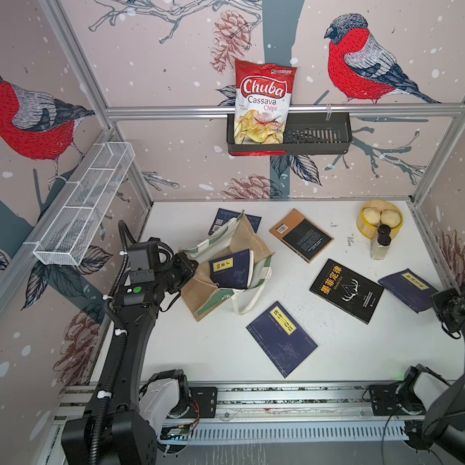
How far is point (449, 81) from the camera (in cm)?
90.2
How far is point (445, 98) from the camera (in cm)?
93.2
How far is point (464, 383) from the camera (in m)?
0.42
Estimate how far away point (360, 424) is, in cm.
72.0
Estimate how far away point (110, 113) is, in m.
0.94
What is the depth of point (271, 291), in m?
0.96
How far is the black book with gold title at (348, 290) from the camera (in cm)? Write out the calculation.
Real size ≈ 21.1 cm
Endpoints: (318, 274), (377, 306)
Size in the image = sqrt((377 - 318)^2 + (306 - 274)^2) = 67 px
Focal length ≈ 280 px
Depth = focal length * real size / size in the image = 280 * 21.1 / 67 = 88.2 cm
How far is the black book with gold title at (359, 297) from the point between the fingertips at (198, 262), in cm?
53.0
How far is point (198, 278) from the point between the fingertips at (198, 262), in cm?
6.0
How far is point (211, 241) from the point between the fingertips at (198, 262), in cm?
7.0
